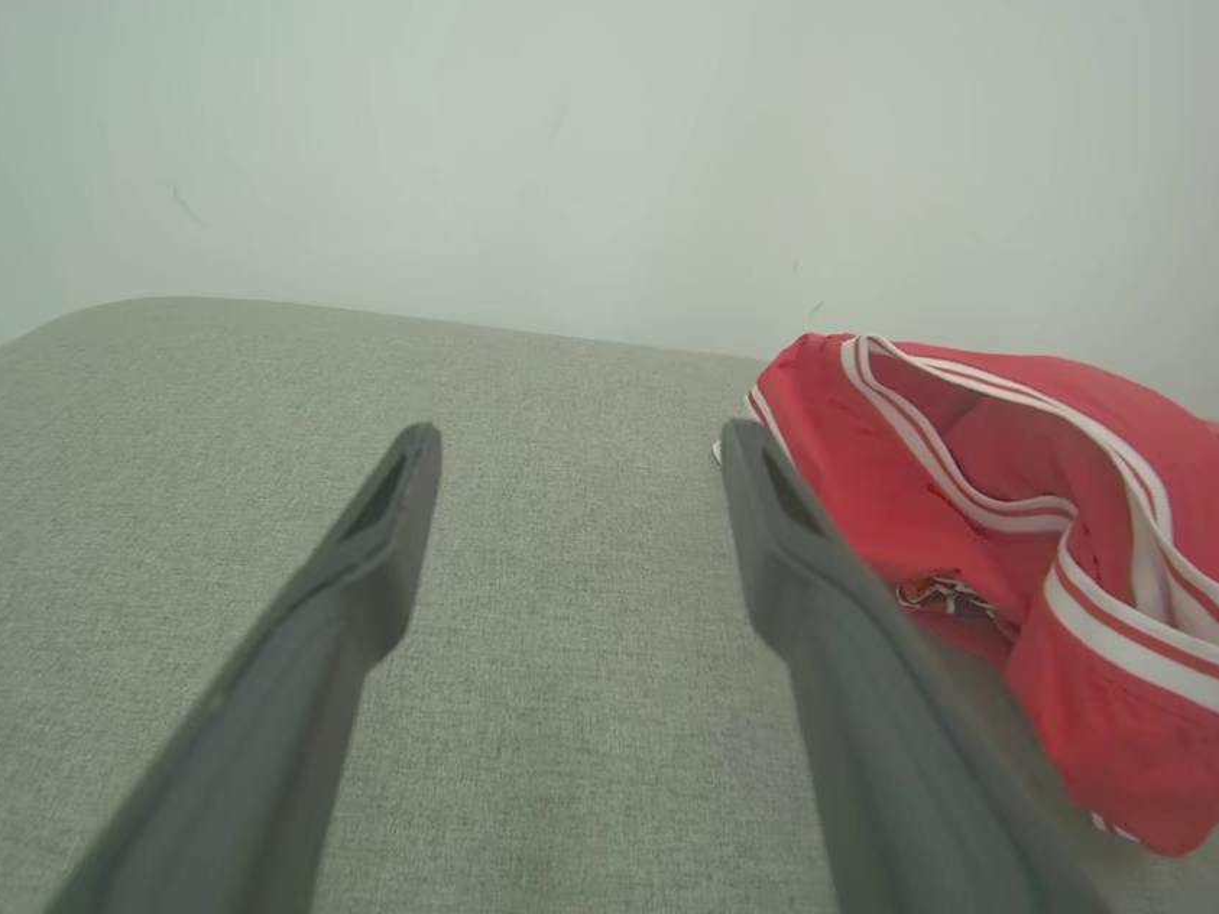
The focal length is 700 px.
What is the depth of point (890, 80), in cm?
58.6
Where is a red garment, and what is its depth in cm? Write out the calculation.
Position in the image: (1075, 518)
Edges: (947, 637), (1195, 418)
Size in the image = √((1195 − 947)² + (637 − 418)²) = 331 px
Real size ≈ 11.4 cm
Depth = focal length × real size / size in the image = 700 × 11.4 / 331 = 24.1 cm
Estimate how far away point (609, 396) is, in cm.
40.9
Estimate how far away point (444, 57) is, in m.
0.573
